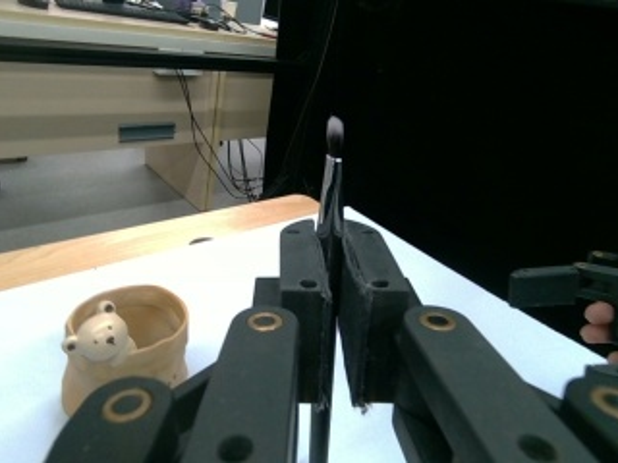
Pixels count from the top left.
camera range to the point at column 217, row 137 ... 1.7 m.
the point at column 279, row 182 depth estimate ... 1.6 m.
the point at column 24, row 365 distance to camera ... 0.3 m.
